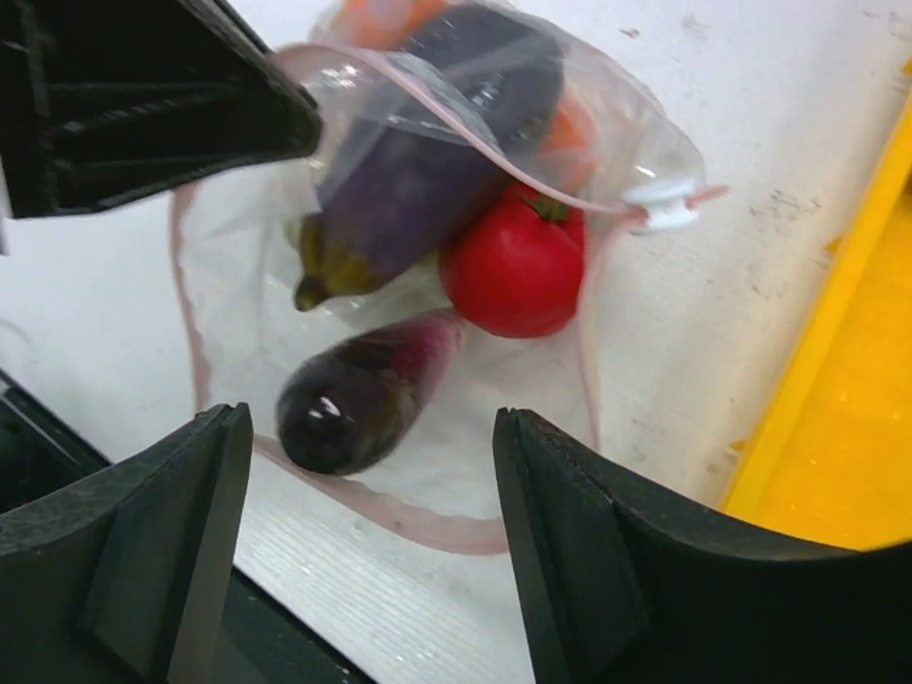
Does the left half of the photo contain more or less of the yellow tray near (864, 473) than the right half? Less.
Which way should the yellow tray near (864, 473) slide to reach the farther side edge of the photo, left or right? Left.
